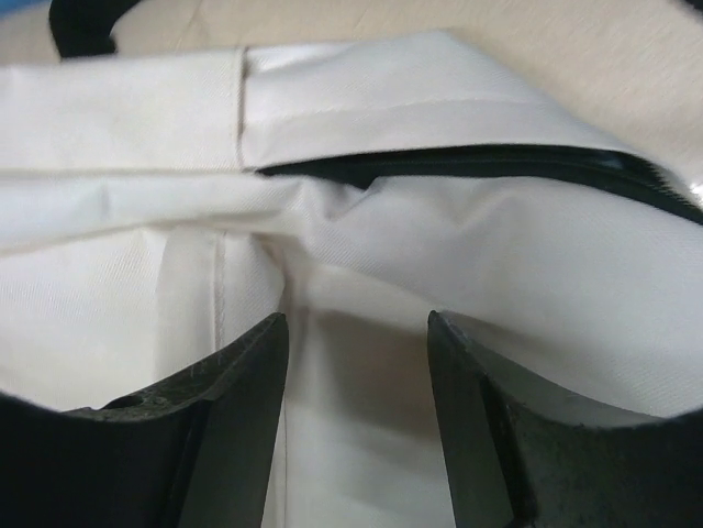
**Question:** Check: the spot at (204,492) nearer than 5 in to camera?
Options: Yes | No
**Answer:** Yes

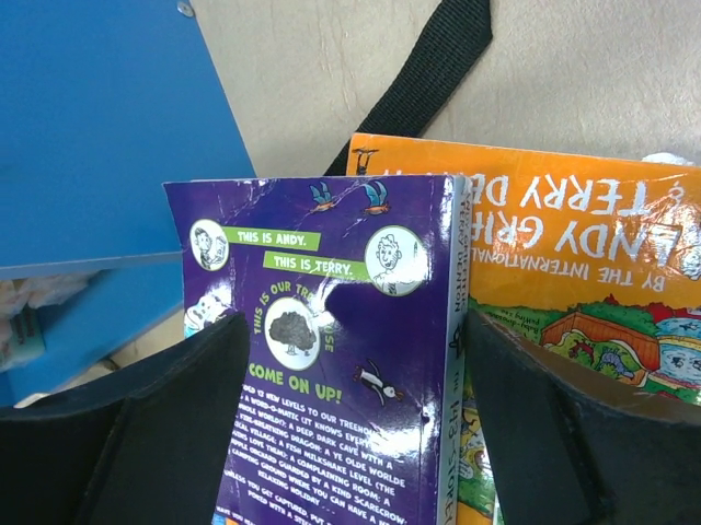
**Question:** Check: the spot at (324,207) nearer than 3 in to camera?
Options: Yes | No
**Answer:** No

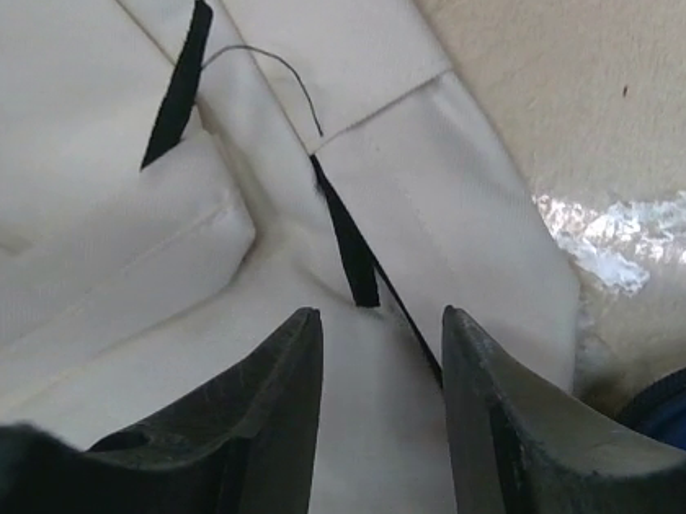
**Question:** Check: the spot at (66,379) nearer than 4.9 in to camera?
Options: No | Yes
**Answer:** No

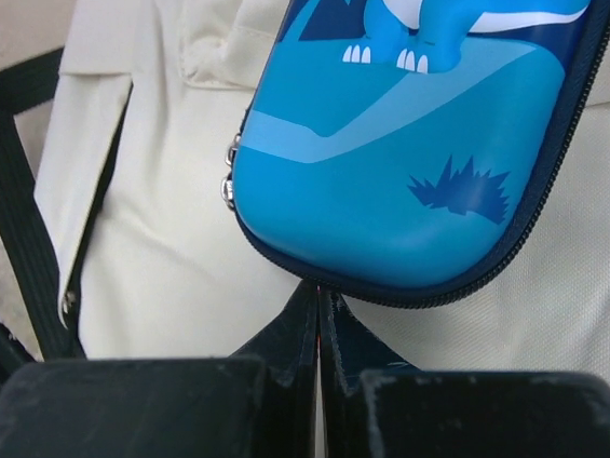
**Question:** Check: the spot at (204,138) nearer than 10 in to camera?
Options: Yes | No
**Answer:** Yes

